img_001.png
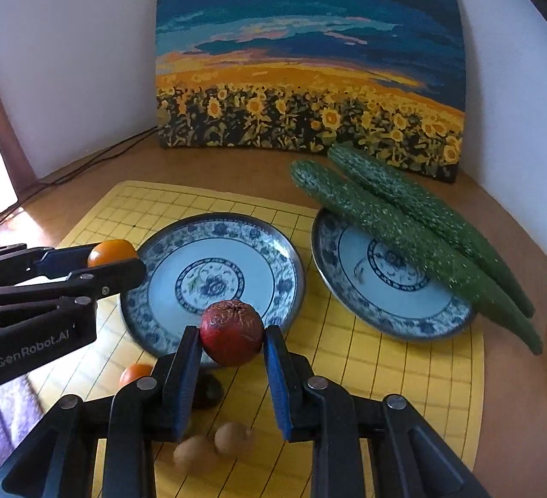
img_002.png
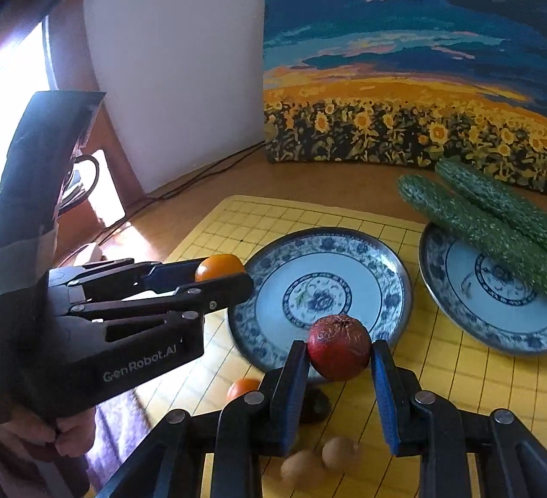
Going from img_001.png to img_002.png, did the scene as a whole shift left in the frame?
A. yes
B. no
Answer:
B. no
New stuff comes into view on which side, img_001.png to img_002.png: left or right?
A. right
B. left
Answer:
B. left
